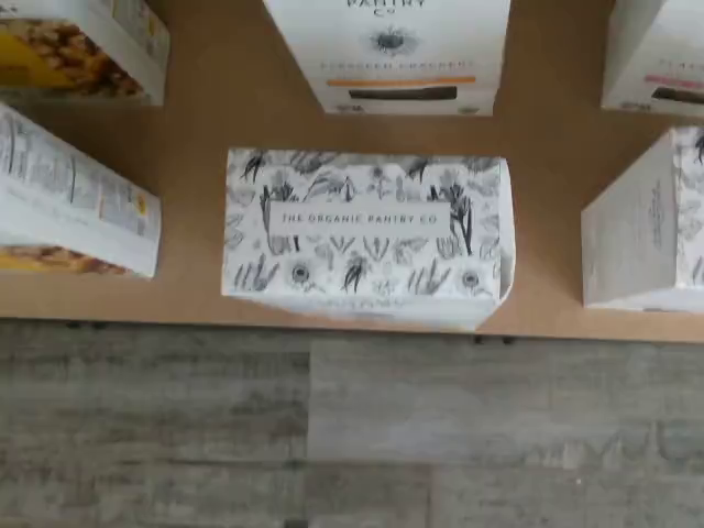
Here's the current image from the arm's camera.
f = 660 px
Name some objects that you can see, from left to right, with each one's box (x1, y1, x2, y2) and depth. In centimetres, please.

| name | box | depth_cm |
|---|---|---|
| white patterned box | [222, 148, 516, 330] | 27.1 |
| white patterned box | [582, 128, 704, 312] | 30.9 |

